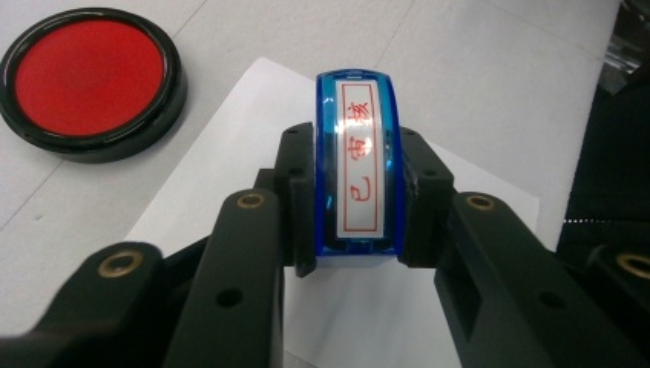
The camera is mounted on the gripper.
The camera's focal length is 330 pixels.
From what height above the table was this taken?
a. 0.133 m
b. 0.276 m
a
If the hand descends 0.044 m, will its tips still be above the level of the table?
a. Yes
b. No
b
